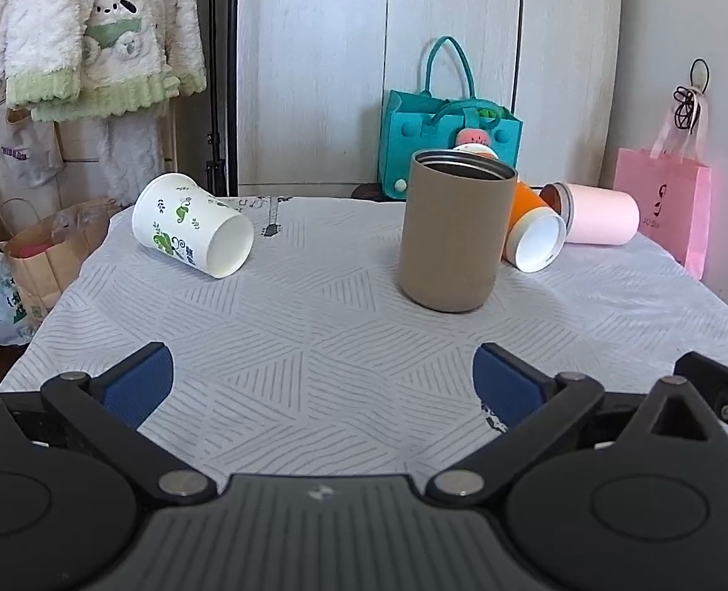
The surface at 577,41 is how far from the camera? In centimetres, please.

Its depth is about 104.4 cm.

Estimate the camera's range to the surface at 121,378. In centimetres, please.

The camera is 10.4 cm from the surface at 121,378.

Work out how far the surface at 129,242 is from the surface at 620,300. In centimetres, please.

43.6 cm

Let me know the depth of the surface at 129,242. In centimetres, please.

The depth is 37.5 cm.

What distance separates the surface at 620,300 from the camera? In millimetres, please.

I'd estimate 372 mm.

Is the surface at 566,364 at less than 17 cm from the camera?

No.

